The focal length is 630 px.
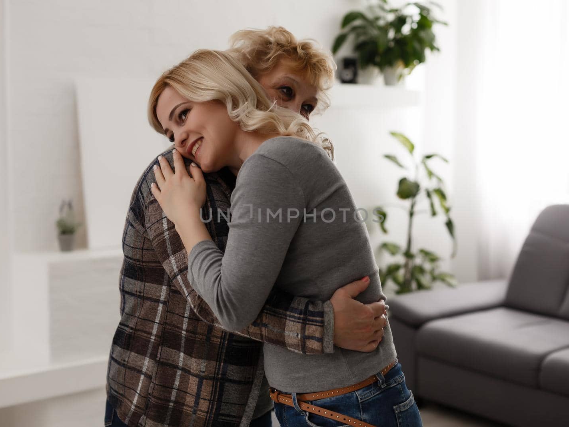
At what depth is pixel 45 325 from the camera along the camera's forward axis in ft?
9.29

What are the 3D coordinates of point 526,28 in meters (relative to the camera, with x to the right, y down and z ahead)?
(1.65, -1.26, 4.28)

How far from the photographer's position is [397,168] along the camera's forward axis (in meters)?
4.58

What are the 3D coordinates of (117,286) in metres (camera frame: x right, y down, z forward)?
(-0.79, 0.34, 2.98)

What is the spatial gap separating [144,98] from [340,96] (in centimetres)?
129

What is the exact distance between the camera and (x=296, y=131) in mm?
1250

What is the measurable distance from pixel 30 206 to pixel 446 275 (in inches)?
106

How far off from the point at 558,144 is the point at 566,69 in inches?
19.0

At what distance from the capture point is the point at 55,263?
2767mm

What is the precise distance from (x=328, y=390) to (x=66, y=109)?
231 centimetres

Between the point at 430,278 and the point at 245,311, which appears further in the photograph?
the point at 430,278

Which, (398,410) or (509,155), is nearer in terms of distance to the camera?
(398,410)

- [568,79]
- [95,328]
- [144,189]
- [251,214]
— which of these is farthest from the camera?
[568,79]

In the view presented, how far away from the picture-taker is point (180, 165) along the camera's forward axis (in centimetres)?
129

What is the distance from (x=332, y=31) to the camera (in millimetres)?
4126

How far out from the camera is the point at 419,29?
399cm

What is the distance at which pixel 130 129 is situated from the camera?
3062mm

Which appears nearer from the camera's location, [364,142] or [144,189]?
[144,189]

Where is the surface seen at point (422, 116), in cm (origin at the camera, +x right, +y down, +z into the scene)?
(103, -72, 471)

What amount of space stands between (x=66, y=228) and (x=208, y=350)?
1.86 m

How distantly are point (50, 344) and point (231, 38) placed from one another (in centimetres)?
184

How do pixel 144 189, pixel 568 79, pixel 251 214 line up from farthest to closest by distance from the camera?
pixel 568 79
pixel 144 189
pixel 251 214

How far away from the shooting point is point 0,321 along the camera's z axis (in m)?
3.00
